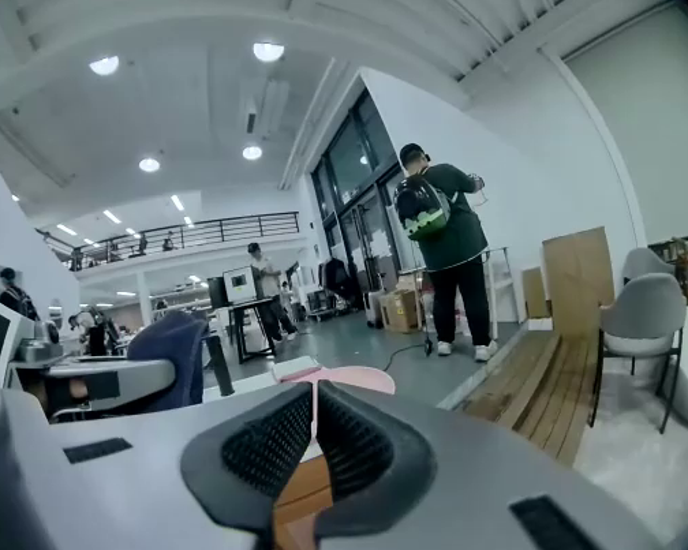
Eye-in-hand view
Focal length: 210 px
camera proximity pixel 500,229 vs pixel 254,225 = pixel 500,229
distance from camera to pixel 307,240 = 657 cm
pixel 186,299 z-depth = 510 cm
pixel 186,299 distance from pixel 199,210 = 284 cm
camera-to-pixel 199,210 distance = 543 cm
